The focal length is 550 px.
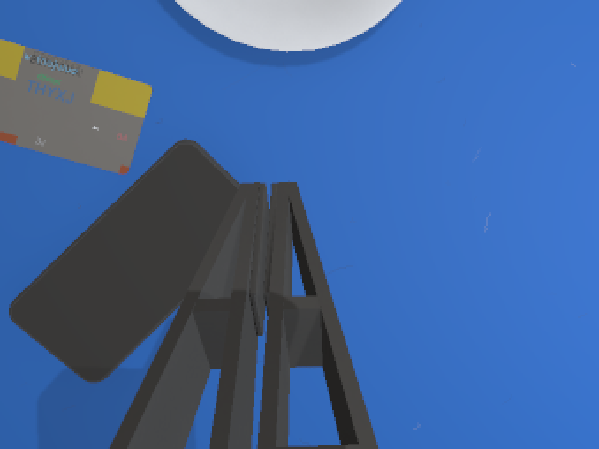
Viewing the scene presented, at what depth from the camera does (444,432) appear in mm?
385

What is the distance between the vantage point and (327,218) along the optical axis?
340 mm

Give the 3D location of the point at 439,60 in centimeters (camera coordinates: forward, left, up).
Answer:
(32.3, -8.6, 10.1)

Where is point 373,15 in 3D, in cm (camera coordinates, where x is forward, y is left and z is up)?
(29.5, -4.2, 11.9)

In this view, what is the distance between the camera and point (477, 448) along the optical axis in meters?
0.391

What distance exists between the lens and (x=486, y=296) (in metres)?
0.365

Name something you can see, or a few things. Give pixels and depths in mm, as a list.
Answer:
- phone [128,264]: 325 mm
- card [60,108]: 306 mm

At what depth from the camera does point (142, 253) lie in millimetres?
324

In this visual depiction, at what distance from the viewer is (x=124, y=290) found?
329mm

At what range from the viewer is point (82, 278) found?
324 mm

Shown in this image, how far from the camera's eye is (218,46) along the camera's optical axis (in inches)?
12.11
